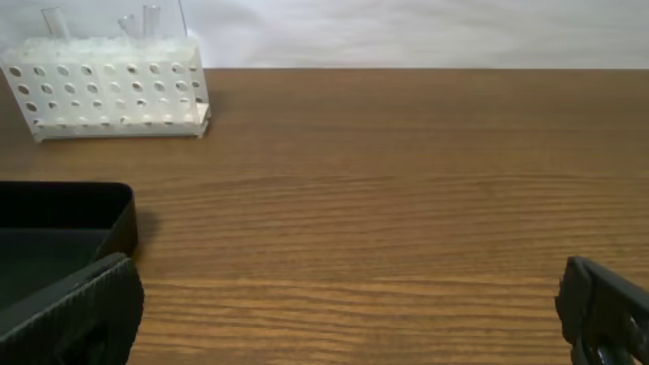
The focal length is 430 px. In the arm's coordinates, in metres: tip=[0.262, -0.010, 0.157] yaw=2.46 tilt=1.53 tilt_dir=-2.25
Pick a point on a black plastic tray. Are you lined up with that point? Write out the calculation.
Black plastic tray: pixel (16, 232)
Spot straight below the gripper: below the picture
Gap right in the picture ≈ -0.264 m
Gap up in the picture ≈ 0.182 m
Picture right, in the arm's axes = (cos(yaw), sin(yaw)) = (cos(2.46), sin(2.46)) = (-0.777, 0.630)
Picture up, in the arm's axes = (-sin(yaw), cos(yaw)) = (-0.630, -0.777)
Move = gap right × picture right + gap up × picture up = -0.264 × (-0.777, 0.630) + 0.182 × (-0.630, -0.777) = (0.090, -0.308) m
Goal = tip + move = (0.262, -0.010) + (0.090, -0.308) = (0.352, -0.318) m
Distance to move = √(0.090² + (-0.308)²) = 0.321 m
Lined up (within 0.02 m)? 0.321 ≥ 0.02, so no
